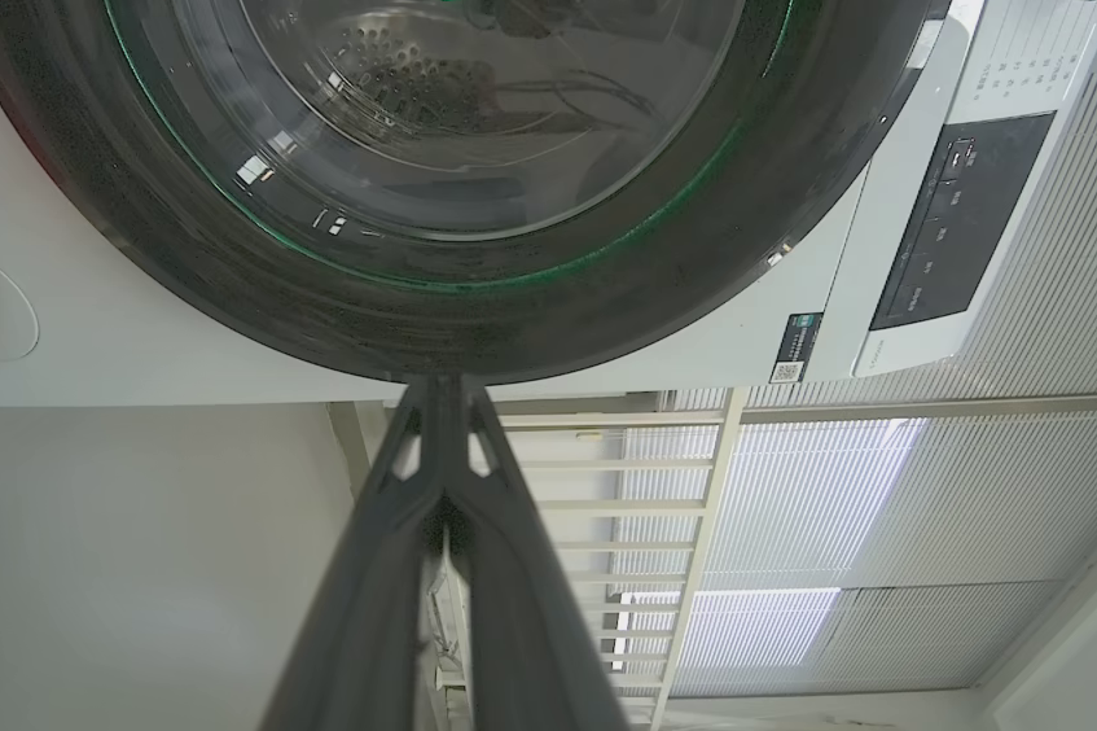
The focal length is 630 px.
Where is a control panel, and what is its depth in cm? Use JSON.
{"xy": [956, 219], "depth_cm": 42.9}
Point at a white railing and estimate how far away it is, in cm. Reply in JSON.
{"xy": [645, 503], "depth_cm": 185.4}
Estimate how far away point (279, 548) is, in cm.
127.4
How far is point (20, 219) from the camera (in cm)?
41.5
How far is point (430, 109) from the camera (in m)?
0.394
